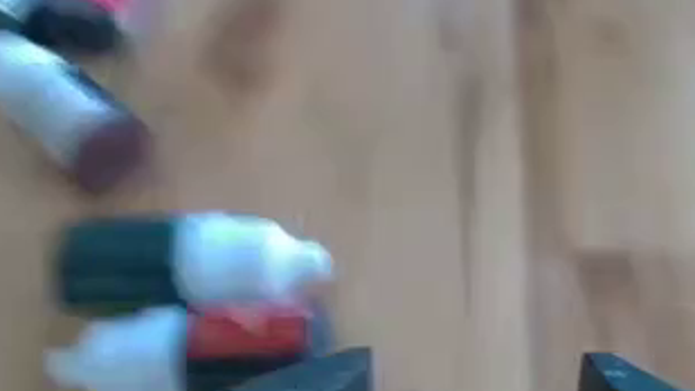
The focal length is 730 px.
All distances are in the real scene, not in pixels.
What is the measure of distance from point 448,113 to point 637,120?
0.135 ft

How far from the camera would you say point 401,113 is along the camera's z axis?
0.541 feet

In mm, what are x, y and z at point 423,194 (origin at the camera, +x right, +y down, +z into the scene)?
(16, 0, 153)

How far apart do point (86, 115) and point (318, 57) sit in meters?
0.054

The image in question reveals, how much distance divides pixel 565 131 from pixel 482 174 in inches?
0.83

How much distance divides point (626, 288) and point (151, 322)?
89 millimetres

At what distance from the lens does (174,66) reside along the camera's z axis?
182 mm

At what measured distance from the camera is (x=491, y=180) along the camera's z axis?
0.152 m

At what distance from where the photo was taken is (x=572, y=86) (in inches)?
6.41

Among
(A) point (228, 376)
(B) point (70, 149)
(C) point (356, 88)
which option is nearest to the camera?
(A) point (228, 376)

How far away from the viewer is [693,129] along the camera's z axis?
5.99 inches

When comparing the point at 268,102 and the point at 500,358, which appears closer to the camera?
the point at 500,358

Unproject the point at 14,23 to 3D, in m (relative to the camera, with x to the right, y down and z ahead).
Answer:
(-0.074, -0.038, 0.175)

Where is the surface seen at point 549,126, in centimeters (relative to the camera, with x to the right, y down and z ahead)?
(4.4, -1.5, 15.8)

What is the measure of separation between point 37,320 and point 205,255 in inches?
1.70

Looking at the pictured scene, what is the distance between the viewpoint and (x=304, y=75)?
0.175 m

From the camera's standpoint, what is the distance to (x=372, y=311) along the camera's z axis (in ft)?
0.463

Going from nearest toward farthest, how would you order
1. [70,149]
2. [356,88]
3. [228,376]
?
[228,376] → [70,149] → [356,88]

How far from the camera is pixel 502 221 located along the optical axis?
0.147 m

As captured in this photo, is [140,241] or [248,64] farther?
[248,64]

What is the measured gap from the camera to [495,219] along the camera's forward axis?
14.7 cm

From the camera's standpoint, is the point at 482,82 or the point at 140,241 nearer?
the point at 140,241

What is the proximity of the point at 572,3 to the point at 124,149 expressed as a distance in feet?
0.356
